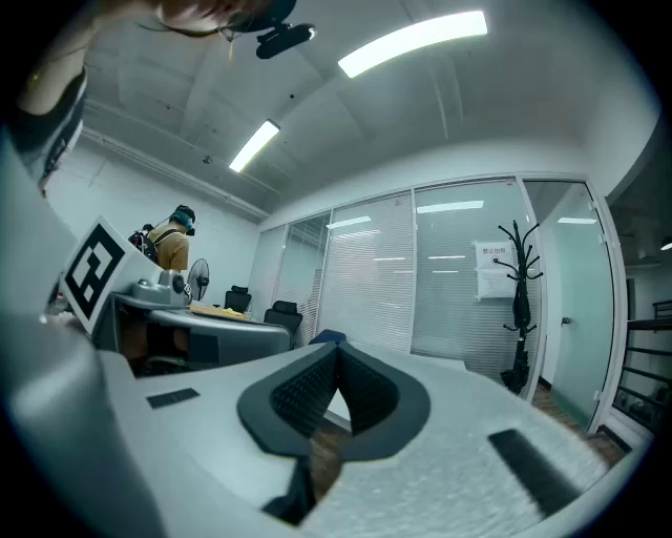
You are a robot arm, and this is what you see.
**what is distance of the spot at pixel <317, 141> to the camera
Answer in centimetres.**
That's 239.6 cm.

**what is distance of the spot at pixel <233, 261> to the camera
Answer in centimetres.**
That's 320.7 cm.

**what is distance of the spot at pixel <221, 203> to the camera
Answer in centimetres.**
That's 310.1 cm.

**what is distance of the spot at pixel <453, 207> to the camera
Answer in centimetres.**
That's 122.2 cm.

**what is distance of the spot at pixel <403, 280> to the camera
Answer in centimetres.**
That's 138.1 cm.

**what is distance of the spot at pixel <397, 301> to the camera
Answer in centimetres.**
That's 136.6 cm.

